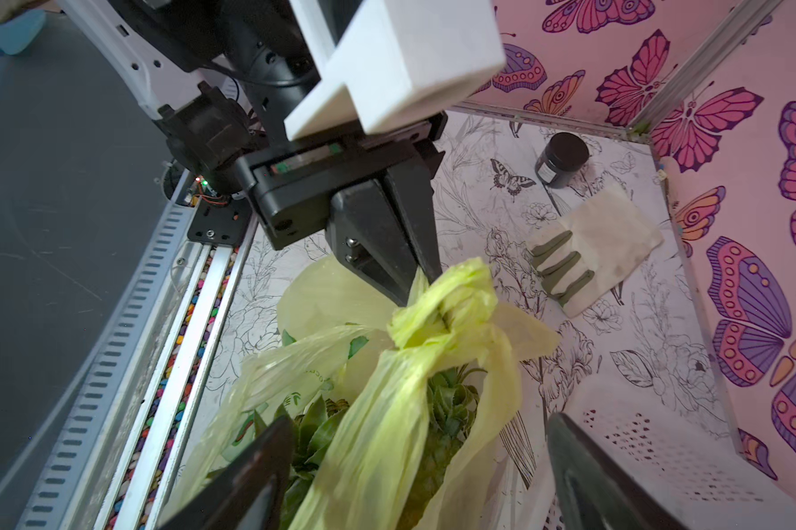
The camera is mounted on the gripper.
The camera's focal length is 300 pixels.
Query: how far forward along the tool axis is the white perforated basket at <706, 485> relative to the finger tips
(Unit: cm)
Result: 14.0 centimetres
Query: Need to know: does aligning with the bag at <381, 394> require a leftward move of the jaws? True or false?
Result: True
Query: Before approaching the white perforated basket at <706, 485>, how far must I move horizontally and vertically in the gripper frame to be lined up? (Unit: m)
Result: 0.322 metres right, then 0.276 metres down
